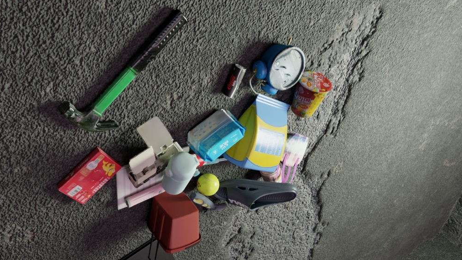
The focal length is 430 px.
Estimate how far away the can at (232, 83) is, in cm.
107.7
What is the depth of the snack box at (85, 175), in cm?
100.5
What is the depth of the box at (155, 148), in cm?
102.0
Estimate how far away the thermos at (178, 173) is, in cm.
104.8
